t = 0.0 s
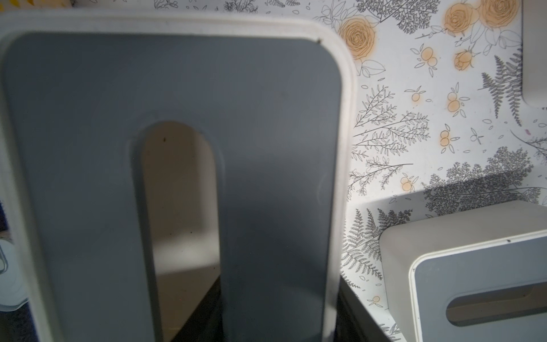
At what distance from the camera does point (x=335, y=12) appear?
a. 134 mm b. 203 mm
b.
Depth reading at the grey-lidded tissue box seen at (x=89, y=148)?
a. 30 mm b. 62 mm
b.
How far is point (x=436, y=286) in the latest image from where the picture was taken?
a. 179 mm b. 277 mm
a.
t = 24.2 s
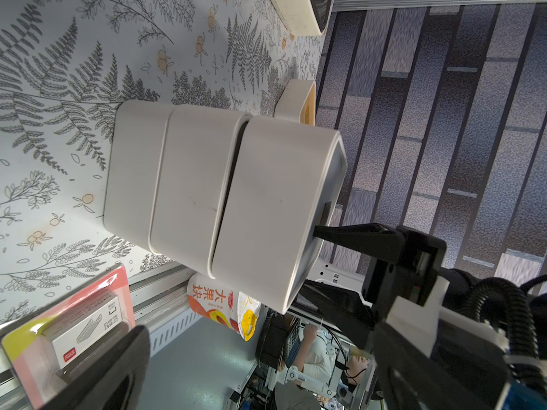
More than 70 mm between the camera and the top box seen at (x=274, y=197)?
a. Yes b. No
a.
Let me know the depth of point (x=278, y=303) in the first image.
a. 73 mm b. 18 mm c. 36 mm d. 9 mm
a.
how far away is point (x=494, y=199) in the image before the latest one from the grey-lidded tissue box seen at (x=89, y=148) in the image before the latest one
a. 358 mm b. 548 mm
a.
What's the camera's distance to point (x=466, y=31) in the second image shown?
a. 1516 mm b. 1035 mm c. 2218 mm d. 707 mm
d.
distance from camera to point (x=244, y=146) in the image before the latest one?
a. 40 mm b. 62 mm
b.
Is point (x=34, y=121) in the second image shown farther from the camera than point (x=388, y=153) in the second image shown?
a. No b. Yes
a.
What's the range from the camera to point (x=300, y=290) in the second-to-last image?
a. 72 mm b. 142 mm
a.
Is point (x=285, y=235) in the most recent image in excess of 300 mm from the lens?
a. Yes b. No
b.
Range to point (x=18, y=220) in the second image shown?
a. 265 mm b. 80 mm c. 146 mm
c.
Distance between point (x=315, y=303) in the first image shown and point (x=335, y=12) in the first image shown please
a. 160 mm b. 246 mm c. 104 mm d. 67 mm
b.
